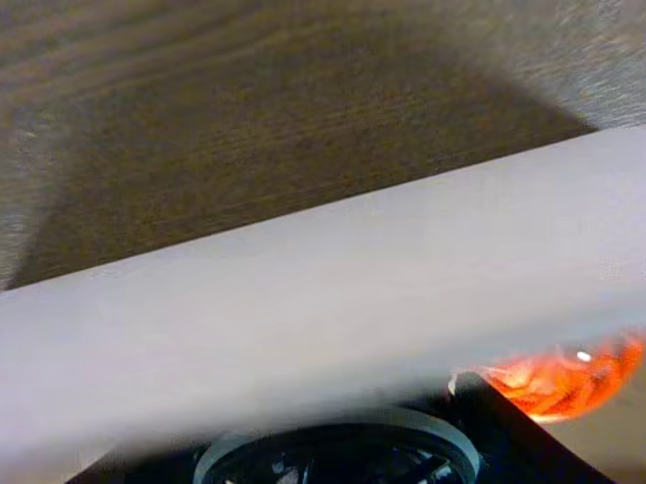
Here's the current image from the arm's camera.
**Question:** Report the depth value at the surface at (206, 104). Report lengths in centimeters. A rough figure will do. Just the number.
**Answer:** 13

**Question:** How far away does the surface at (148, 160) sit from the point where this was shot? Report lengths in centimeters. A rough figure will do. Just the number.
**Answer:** 13

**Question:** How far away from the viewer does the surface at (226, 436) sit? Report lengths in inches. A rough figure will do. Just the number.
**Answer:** 3

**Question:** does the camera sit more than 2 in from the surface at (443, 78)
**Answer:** yes

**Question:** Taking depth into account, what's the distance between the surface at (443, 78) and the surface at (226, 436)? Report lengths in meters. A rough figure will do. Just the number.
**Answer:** 0.10

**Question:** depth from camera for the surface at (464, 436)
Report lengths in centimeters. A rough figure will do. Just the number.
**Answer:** 8

